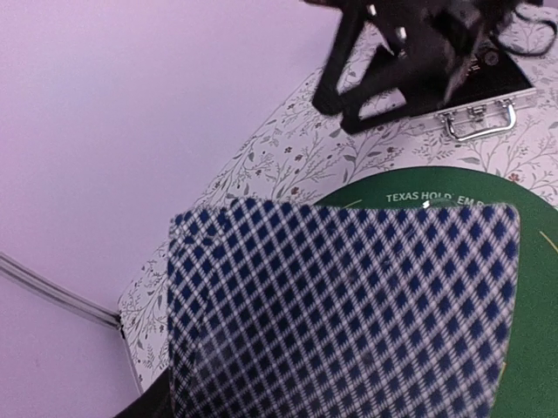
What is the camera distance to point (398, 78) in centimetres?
13.3

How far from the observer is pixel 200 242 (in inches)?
2.51

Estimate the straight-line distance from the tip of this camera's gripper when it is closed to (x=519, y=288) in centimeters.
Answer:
27.1

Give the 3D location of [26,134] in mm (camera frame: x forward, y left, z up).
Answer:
(390, 446, 127)

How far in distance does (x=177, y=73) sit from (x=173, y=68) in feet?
0.04

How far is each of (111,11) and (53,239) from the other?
451 mm

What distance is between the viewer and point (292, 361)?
0.05 metres

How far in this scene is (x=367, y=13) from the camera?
0.431ft

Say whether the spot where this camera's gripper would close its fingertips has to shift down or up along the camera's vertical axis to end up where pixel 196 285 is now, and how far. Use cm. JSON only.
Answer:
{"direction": "up", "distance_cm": 3.5}

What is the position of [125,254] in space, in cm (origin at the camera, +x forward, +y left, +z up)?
(58.8, 33.2, -10.8)

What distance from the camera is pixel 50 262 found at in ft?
1.60

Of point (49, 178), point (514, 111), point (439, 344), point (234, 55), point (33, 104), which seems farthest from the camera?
point (234, 55)

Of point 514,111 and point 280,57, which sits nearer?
point 514,111

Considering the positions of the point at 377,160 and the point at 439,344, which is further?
the point at 377,160

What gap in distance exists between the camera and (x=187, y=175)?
611 millimetres

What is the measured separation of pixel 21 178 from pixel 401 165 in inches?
25.44

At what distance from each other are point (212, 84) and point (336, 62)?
47.9cm

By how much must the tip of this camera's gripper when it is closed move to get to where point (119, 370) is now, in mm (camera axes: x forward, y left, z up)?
(392, 321, -286)

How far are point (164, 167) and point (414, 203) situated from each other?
469 mm

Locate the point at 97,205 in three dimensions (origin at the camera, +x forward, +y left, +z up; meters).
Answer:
(0.517, 0.356, 0.001)

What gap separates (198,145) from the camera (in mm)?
600

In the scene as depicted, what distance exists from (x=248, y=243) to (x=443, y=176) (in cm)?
35.6

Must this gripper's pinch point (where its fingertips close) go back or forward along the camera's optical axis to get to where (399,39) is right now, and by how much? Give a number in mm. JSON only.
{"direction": "forward", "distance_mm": 34}

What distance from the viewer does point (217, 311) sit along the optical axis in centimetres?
5.9

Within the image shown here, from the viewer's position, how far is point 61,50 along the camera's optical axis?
14.78 inches

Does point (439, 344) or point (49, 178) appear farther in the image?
point (49, 178)

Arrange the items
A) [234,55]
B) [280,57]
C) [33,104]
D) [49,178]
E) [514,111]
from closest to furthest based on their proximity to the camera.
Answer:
[514,111] → [33,104] → [49,178] → [234,55] → [280,57]
